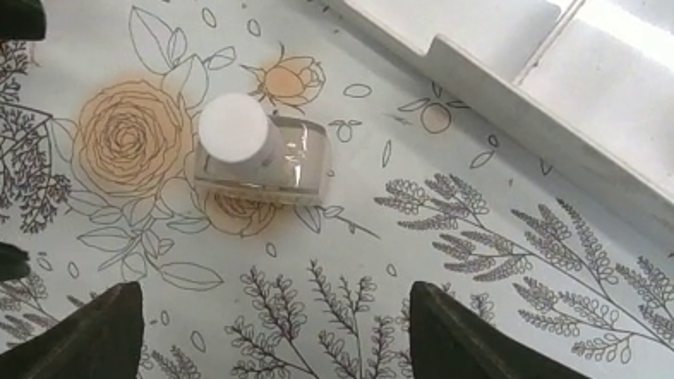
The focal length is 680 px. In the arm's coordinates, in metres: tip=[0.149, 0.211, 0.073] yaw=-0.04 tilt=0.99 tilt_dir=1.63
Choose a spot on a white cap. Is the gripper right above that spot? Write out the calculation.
White cap: at (239, 136)
Going straight down, the gripper lands at: (305, 296)
Error right in the picture ≈ -0.005 m
Error up in the picture ≈ 0.035 m
Picture right, in the arm's axes = (cos(yaw), sin(yaw)) = (cos(-0.04), sin(-0.04)) = (0.999, -0.040)
Picture up, in the arm's axes = (-sin(yaw), cos(yaw)) = (0.040, 0.999)
Move = error right × picture right + error up × picture up = -0.005 × (0.999, -0.040) + 0.035 × (0.040, 0.999) = (-0.004, 0.035) m
Goal = tip + move = (0.149, 0.211) + (-0.004, 0.035) = (0.145, 0.246) m
Length of the move = √((-0.004)² + 0.035²) = 0.035 m
Lined up (within 0.02 m)? 0.035 ≥ 0.02, so no
